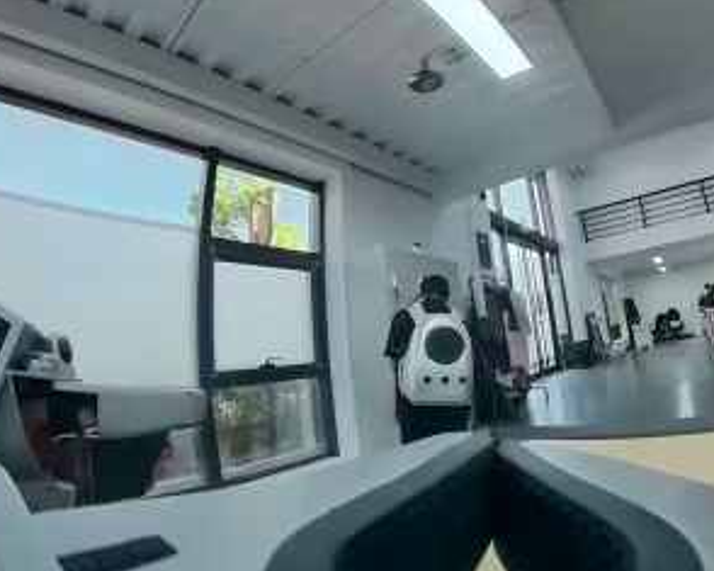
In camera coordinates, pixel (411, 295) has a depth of 8.5 ft.
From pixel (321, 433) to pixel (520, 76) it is 9.8 ft.
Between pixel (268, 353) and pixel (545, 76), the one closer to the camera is pixel (545, 76).
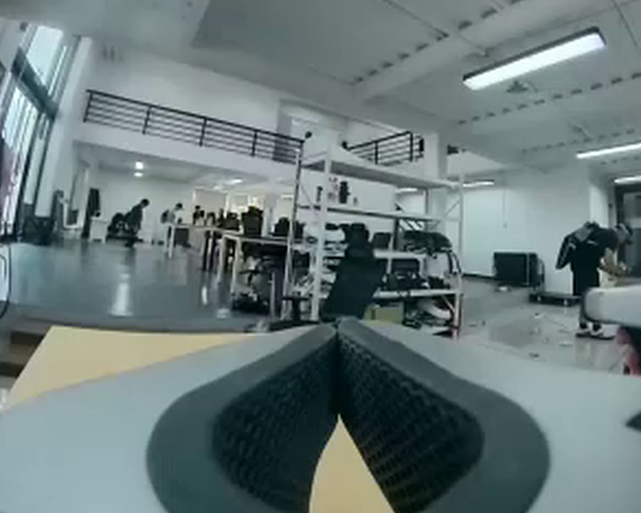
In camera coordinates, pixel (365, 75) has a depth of 10.0 ft.
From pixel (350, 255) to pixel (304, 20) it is 6.3 ft.
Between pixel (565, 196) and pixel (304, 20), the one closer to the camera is pixel (304, 20).
